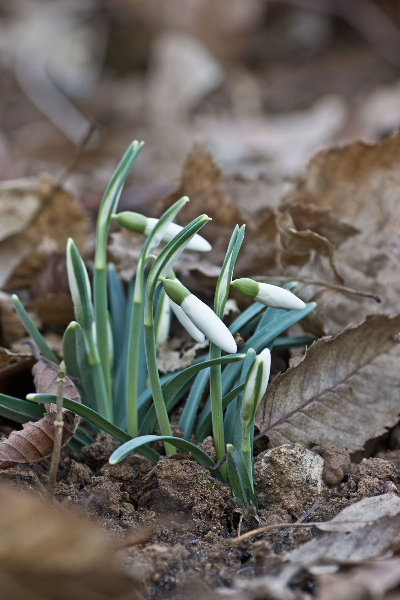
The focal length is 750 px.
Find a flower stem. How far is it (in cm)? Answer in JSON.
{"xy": [102, 324], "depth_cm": 25.7}
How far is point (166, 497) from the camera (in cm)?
23.4
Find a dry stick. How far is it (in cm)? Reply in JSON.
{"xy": [289, 527], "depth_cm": 21.8}
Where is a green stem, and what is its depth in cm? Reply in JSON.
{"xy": [155, 372], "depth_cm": 22.7}
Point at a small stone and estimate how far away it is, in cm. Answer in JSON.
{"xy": [288, 477], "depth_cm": 23.7}
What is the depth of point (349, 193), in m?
0.336
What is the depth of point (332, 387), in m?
0.262
